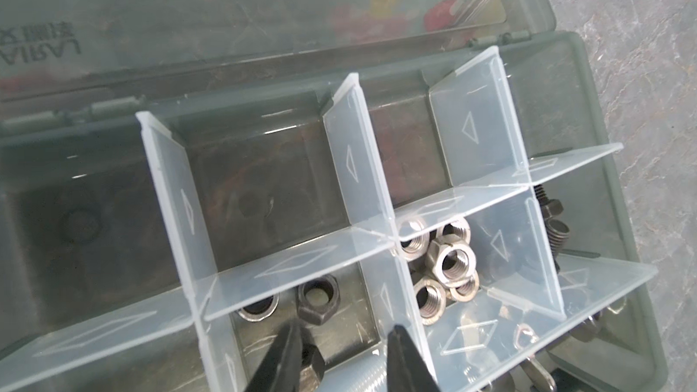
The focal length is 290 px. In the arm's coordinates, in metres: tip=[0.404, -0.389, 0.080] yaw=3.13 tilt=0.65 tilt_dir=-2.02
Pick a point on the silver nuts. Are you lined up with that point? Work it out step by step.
Silver nuts: at (451, 261)
Spot straight below the gripper: (301, 295)
Error right in the image: about 0.085 m
Error up in the image: about 0.014 m
Image right, in the arm's axes = (cos(yaw), sin(yaw)) = (cos(3.13), sin(3.13)) = (-1.000, 0.012)
Image up, in the arm's axes = (-sin(yaw), cos(yaw)) = (-0.012, -1.000)
Move = error right * image right + error up * image up = 0.085 * (-1.000, 0.012) + 0.014 * (-0.012, -1.000) = (-0.085, -0.013) m
Goal = tip + move = (0.404, -0.389) + (-0.085, -0.013) = (0.319, -0.402) m
Length of the move = sqrt((-0.085)^2 + (-0.013)^2) = 0.086 m
Lined up (within 0.02 m)? 0.086 >= 0.02, so no
